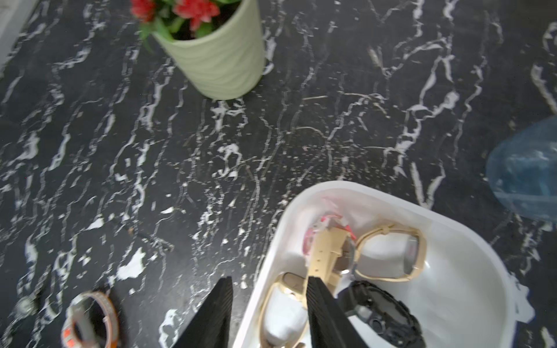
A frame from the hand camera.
<question>quick one: does the cream strap at <393, 227> have to move left or right to line up with the gripper?</question>
<answer>left</answer>
<question>From the camera's perspective, does the hand sit right or left of the orange-and-white-strap watch at <76, 317>?</question>
<answer>right</answer>
<question>With the cream strap at <393, 227> as the fixed target, is the orange-and-white-strap watch at <76, 317> moved down or up in the image?</question>
<answer>up</answer>
<question>If the gripper were moved 6 centimeters forward, would its fingertips pass beyond the cream strap at <393, 227>?</question>
<answer>No.</answer>
